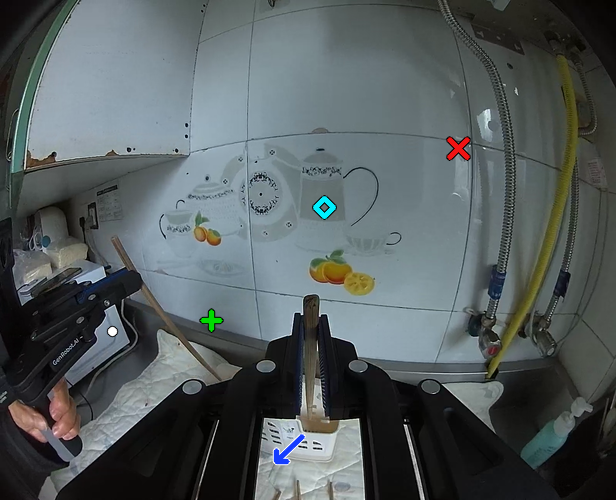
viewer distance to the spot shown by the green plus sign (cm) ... 47.3
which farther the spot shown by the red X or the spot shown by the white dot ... spot shown by the white dot
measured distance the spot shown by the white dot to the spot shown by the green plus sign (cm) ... 33.5
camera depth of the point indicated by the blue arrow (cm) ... 28.1
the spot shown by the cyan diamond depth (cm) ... 32.8
